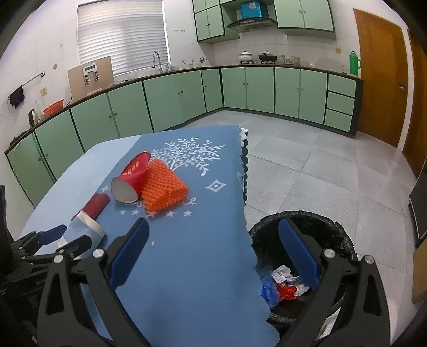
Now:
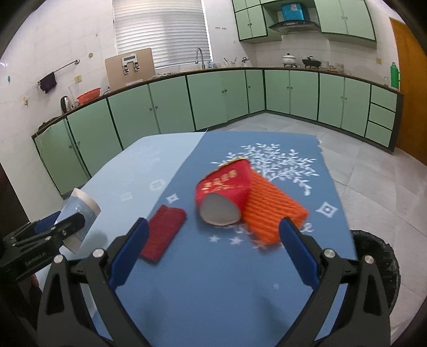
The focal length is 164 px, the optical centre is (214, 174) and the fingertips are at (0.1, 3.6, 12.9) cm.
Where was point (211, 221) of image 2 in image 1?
[122, 200]
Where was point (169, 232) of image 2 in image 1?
[96, 210]
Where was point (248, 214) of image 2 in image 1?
[143, 192]
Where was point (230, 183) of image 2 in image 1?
[135, 171]
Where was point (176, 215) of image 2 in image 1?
[102, 198]
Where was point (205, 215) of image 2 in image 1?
[116, 195]
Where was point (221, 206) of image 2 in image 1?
[123, 187]
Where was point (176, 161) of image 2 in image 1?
[113, 161]
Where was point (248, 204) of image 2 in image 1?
[145, 185]
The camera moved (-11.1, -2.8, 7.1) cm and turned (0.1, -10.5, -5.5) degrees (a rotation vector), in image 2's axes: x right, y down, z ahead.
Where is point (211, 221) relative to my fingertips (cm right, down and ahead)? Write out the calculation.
In image 1: (122, 200)
Lens distortion: too large to triangulate
Depth ≈ 19.7 cm
Right of the camera = (x − centre x) × depth / focal length = (211 − 214) × 19.7 / 164 = -0.4 cm
Down from the camera = (y − centre y) × depth / focal length = (221 − 174) × 19.7 / 164 = 5.6 cm
Offset = (right, down, depth) − fingertips = (-0.4, 5.6, 19.7) − (0.1, 3.6, 12.9) = (-0.5, 2.0, 6.8) cm
Is that point where the fingertips would close? no
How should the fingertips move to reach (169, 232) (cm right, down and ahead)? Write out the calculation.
In image 1: (96, 210)
Lens distortion: too large to triangulate
Depth ≈ 19.0 cm
Right of the camera ≈ -5.6 cm
Down from the camera ≈ 7.2 cm
Offset = (right, down, depth) − fingertips = (-5.6, 7.2, 19.0) − (0.1, 3.6, 12.9) = (-5.7, 3.6, 6.1) cm
Is that point where the fingertips would close? no
